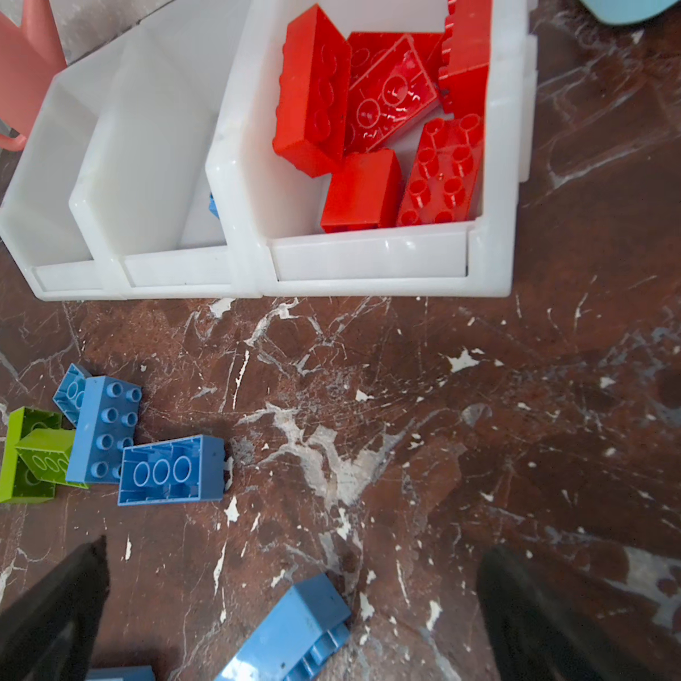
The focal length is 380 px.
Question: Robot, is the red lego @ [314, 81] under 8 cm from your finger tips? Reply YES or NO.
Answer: NO

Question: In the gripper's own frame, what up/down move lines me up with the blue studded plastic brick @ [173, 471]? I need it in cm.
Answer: 6.9 down

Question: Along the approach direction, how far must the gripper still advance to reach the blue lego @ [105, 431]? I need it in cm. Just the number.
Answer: 14.1

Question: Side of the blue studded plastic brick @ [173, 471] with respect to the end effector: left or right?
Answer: left

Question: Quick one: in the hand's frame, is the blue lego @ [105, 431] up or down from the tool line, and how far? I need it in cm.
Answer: 7.5 down

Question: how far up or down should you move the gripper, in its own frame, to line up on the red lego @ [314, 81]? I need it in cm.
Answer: 10.9 up

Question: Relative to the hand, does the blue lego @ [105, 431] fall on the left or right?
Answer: left

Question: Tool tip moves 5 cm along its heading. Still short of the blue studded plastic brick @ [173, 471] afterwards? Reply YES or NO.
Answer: YES

